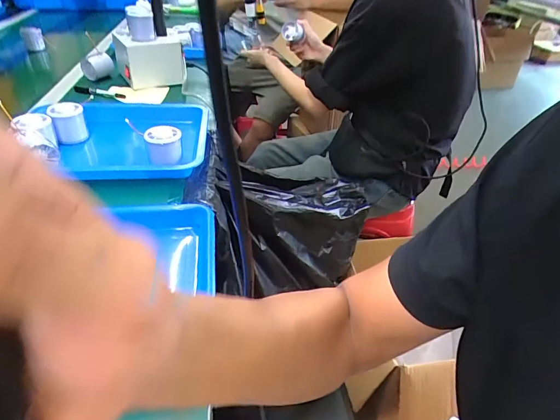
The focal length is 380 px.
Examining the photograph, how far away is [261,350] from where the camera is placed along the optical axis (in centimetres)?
19.9

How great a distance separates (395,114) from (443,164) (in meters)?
0.194

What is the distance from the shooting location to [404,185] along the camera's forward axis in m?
0.910

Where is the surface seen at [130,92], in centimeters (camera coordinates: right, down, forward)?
(-37.5, -29.3, 93.8)

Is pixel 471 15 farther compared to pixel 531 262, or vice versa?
pixel 471 15

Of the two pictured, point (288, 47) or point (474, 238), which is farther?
point (288, 47)

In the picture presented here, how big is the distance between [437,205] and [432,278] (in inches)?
34.10

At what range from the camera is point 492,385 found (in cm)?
25.8

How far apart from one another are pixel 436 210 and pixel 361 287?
33.78 inches

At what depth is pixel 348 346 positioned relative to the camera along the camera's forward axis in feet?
0.975

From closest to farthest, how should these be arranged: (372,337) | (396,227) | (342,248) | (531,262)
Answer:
(531,262) < (372,337) < (342,248) < (396,227)

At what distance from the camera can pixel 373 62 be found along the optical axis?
810 mm

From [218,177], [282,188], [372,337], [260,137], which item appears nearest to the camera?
[372,337]

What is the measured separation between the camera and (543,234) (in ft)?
0.708

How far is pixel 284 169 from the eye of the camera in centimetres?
109.3

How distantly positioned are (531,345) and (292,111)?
154.0 cm

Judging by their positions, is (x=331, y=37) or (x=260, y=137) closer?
(x=331, y=37)

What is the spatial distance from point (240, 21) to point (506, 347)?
2.187 meters

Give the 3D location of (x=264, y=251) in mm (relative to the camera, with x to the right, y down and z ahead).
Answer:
(-28, 77, 689)

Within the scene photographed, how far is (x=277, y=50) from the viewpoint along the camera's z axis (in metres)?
1.175

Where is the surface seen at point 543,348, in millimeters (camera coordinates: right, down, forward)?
(152, 81, 217)

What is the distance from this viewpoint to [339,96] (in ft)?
2.816

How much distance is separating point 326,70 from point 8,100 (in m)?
2.070
